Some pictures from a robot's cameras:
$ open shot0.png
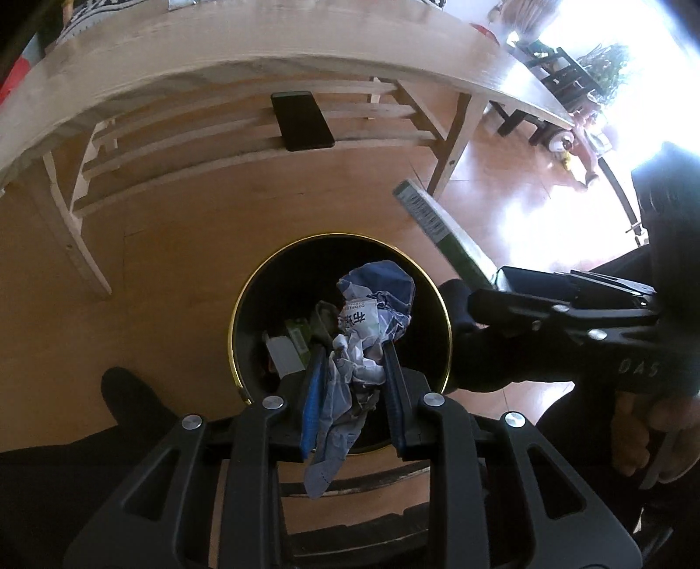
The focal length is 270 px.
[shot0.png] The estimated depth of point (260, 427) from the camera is 6.6cm.
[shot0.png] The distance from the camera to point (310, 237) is 28.4cm.
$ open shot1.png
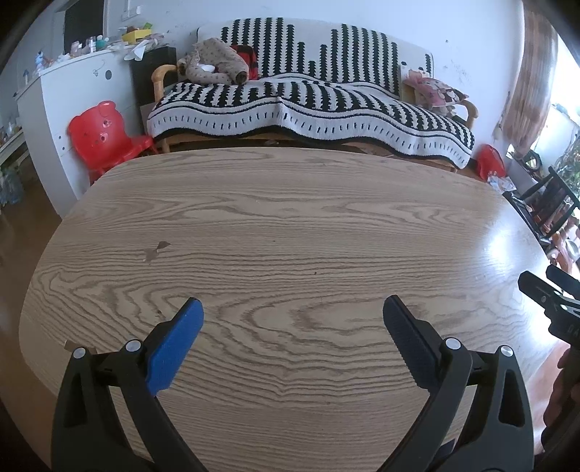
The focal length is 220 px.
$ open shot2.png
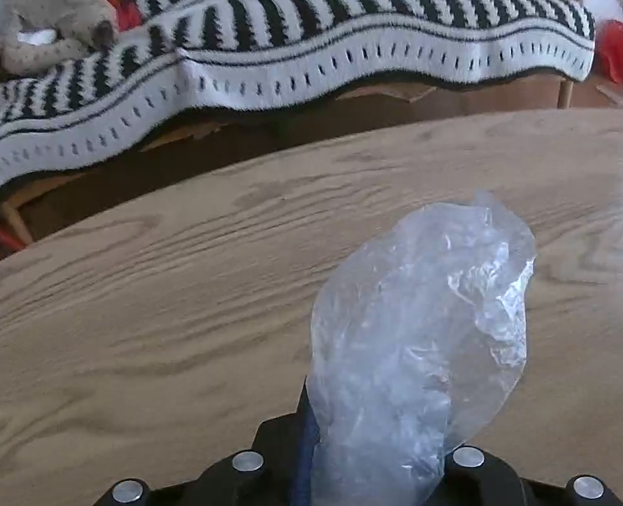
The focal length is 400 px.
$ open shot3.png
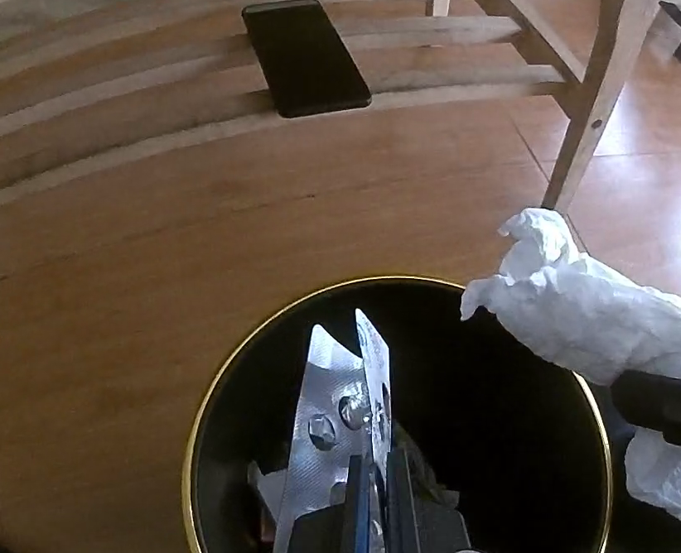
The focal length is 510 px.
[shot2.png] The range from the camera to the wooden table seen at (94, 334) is 24.2cm.
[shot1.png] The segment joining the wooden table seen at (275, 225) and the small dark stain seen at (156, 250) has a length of 16.5cm.
